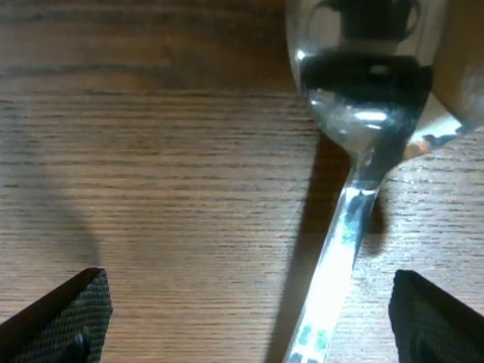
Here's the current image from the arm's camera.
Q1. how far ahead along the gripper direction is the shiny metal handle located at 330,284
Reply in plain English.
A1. Looking down the gripper's axis, the fingertips are behind the shiny metal handle located at 330,284 by 0.006 meters.

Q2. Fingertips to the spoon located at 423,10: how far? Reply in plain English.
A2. Right now, the spoon located at 423,10 is 0.071 meters from the gripper tips.

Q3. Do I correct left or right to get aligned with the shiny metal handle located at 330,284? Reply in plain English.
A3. From the hand's current position, the shiny metal handle located at 330,284 is to the right.

